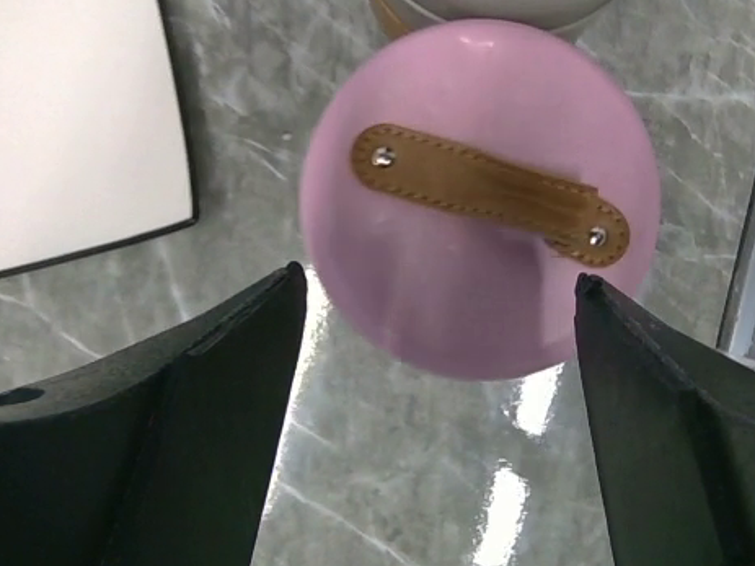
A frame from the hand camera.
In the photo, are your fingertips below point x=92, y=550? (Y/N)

N.

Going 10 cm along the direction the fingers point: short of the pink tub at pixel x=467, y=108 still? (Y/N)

N

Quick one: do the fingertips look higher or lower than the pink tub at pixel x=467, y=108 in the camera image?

The fingertips are lower in the camera image.

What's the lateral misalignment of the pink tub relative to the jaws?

About 0.6 cm to the right, I think.

